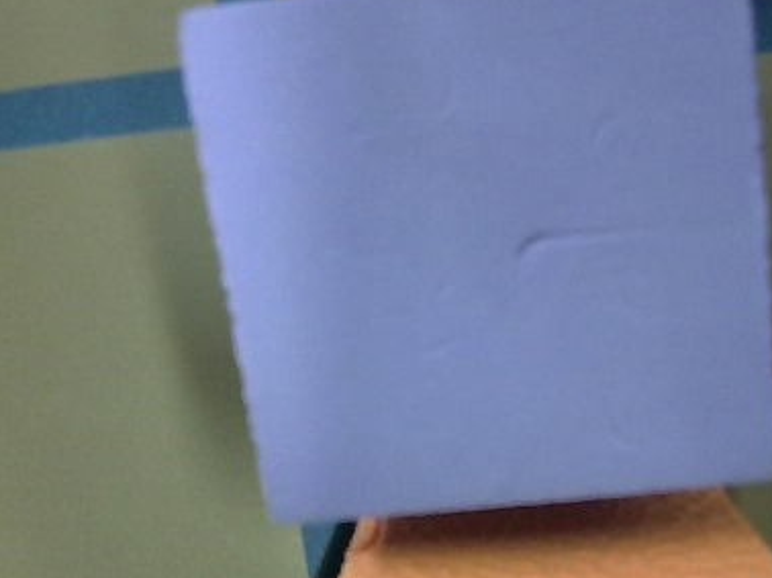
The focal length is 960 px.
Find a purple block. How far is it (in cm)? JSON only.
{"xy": [485, 180], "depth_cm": 10.4}
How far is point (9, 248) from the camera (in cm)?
17.3
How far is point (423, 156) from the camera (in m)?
0.104
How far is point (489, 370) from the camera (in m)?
0.108
